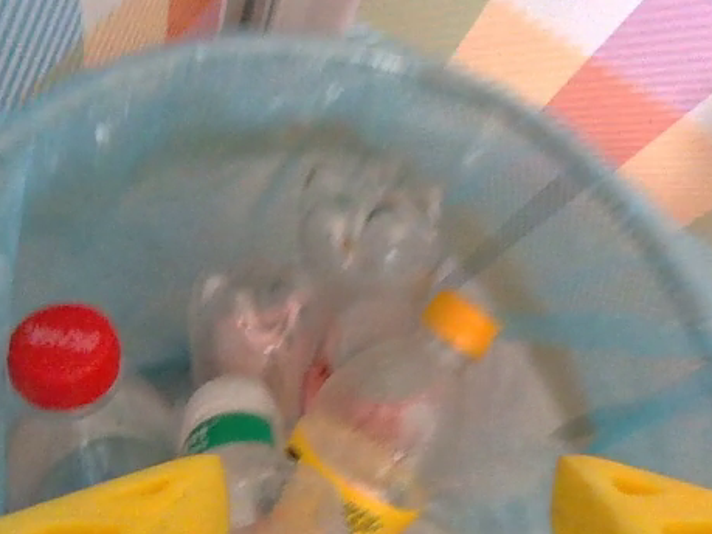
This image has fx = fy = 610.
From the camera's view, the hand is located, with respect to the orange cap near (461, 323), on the left.
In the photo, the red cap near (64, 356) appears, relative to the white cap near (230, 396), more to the left.
